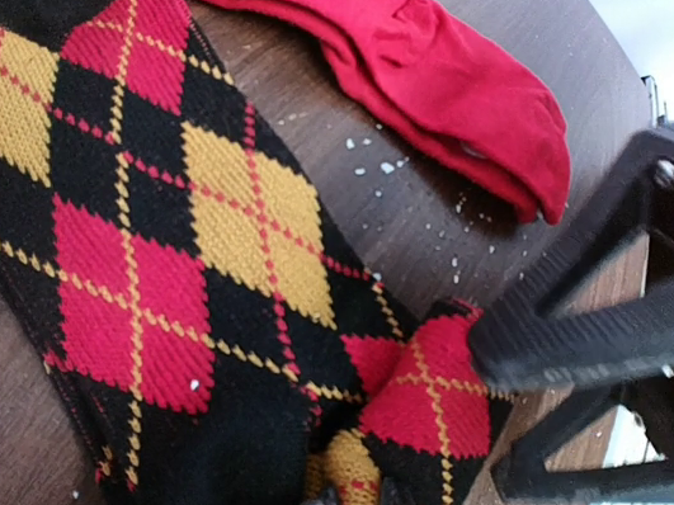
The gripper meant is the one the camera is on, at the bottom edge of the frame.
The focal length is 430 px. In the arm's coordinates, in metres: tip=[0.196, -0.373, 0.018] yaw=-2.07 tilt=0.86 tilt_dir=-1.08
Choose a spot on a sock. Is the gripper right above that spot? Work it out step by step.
Sock: pixel (461, 99)
Where the gripper would land: (362, 500)
Gap right in the picture ≈ 0.052 m
Gap up in the picture ≈ 0.139 m
Picture right, in the arm's axes = (cos(yaw), sin(yaw)) = (cos(-2.07), sin(-2.07)) = (-0.479, -0.878)
Picture up, in the arm's axes = (-sin(yaw), cos(yaw)) = (0.878, -0.479)
Move = gap right * picture right + gap up * picture up = 0.052 * (-0.479, -0.878) + 0.139 * (0.878, -0.479) = (0.097, -0.112) m
New position = tip + move = (0.196, -0.373) + (0.097, -0.112) = (0.293, -0.485) m
Distance to move = sqrt(0.097^2 + (-0.112)^2) = 0.148 m
Lined up (within 0.02 m)? 0.148 >= 0.02, so no
